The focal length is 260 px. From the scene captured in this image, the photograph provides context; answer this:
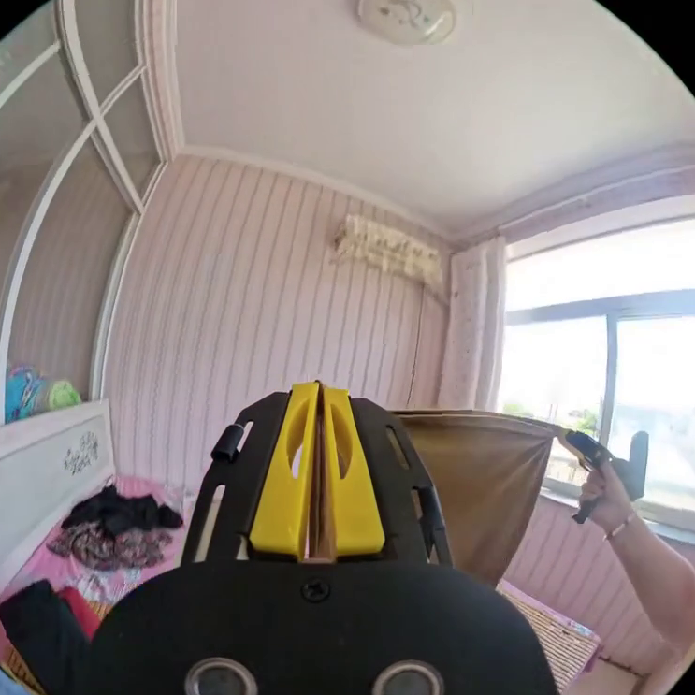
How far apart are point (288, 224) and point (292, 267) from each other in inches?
17.08

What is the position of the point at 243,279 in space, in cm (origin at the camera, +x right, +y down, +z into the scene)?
(-88.9, -61.2, 215.3)

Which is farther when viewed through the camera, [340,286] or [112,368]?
[340,286]

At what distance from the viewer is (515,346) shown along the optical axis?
2.615 meters

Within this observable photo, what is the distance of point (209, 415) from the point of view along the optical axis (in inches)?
79.59

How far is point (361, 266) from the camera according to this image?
2.651m

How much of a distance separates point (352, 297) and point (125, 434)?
8.154 ft

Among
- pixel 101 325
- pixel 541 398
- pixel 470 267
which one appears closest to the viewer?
pixel 101 325

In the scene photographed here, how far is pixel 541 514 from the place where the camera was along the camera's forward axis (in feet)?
5.339

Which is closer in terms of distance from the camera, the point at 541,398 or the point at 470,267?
the point at 541,398

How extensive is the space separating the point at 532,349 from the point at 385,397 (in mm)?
1696

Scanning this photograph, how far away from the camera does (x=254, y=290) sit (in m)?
2.195

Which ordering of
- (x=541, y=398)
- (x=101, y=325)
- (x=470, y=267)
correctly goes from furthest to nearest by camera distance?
(x=470, y=267) > (x=541, y=398) > (x=101, y=325)

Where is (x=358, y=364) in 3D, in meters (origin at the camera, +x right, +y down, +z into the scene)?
(0.113, 0.166, 2.634)

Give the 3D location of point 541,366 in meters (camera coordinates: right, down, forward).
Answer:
(2.003, 0.128, 2.310)

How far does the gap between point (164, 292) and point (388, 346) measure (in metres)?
2.222

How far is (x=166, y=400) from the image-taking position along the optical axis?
1.864 meters

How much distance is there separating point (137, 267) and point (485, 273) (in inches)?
136.75

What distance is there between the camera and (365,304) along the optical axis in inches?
105.11

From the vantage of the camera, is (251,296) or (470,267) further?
(470,267)

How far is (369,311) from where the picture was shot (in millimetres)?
2693

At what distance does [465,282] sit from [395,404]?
5.570 feet

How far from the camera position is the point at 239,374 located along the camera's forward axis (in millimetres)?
2133
